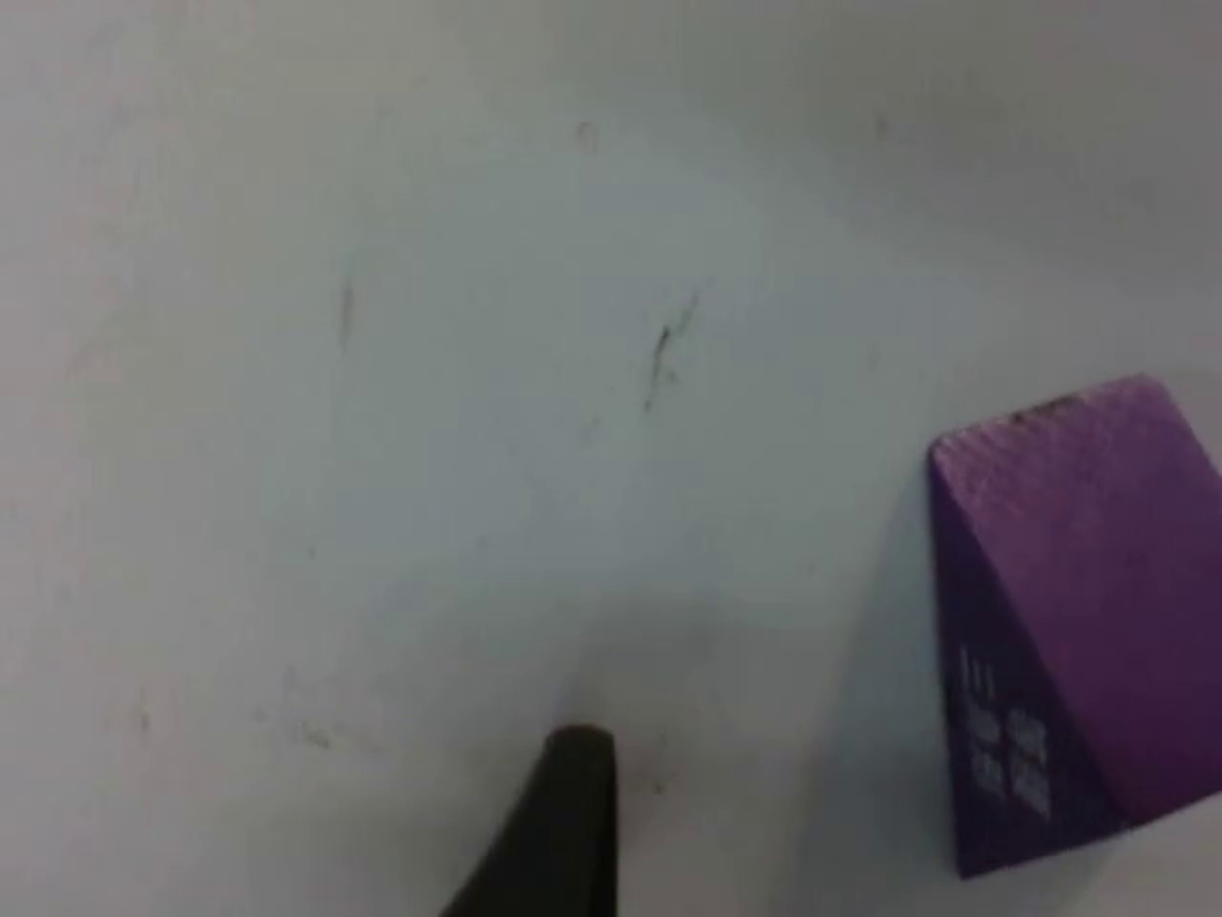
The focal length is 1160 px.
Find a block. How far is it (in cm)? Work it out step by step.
Pixel: (1070, 631)
Endpoints: (1067, 395), (1100, 839)
Size in the image = sqrt((1100 - 1067)^2 + (839 - 395)^2) = 445 px
Real size ≈ 4.6 cm
Distance from the camera = focal length * real size / size in the image = 1160 * 4.6 / 445 = 12.0 cm
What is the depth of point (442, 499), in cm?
10.6
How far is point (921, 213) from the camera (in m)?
0.111
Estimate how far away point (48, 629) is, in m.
0.098
